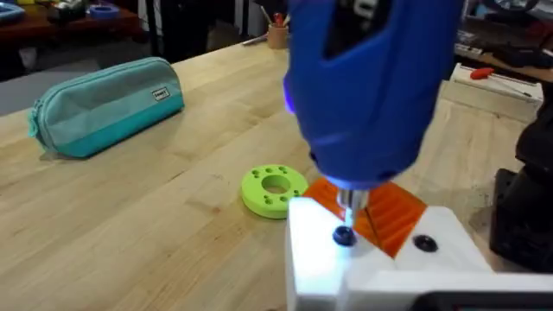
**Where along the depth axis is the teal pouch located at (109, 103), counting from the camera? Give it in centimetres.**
About 43.4 centimetres.

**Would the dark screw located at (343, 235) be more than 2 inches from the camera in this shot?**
Yes.

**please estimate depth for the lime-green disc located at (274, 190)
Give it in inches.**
It's roughly 16.3 inches from the lens.

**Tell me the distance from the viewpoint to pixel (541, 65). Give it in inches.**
44.3 inches.

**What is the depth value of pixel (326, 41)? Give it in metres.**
Approximately 0.073 metres.

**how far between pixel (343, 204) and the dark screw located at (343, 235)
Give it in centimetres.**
~1.9 centimetres

